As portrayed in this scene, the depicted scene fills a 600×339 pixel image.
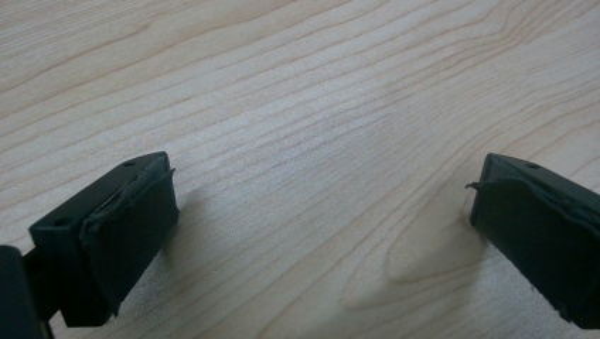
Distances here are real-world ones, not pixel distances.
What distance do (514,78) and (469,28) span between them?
28 millimetres

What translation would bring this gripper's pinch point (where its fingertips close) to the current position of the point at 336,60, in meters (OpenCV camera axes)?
(0.004, -0.045, 0.009)

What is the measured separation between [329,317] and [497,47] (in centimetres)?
12.3

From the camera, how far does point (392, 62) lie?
120mm

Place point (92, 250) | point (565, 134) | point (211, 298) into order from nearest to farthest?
1. point (92, 250)
2. point (211, 298)
3. point (565, 134)

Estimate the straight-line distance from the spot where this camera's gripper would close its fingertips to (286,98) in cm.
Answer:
3.2

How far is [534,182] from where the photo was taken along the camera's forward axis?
0.06 m

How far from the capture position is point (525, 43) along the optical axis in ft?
0.41

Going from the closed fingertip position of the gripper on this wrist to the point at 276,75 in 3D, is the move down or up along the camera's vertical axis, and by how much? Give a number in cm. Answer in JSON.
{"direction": "up", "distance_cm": 3.8}

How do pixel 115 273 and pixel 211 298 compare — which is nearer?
pixel 115 273

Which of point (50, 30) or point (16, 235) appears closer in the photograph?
point (16, 235)

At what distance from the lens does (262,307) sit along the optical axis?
0.09 m

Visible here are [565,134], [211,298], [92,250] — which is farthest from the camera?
[565,134]

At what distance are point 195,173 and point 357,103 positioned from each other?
2.44 inches

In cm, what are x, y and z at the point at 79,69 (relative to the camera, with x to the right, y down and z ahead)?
(-8.4, -3.8, 11.6)

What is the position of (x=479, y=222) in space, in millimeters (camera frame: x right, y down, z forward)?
(54, 16, 92)

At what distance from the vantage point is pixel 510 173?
0.07 m

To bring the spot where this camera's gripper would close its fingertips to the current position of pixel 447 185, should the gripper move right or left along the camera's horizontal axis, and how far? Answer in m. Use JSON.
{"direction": "right", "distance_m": 0.039}

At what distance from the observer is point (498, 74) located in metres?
0.12

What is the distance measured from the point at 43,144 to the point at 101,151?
21mm

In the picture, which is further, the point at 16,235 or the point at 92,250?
the point at 16,235

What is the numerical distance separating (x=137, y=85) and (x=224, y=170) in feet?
0.16

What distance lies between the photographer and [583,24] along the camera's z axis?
0.13m

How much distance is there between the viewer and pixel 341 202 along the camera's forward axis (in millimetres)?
99

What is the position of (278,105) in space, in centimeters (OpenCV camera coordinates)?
(-0.8, -2.4, 11.2)

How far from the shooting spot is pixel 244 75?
4.59 inches

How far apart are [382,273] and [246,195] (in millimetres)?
48
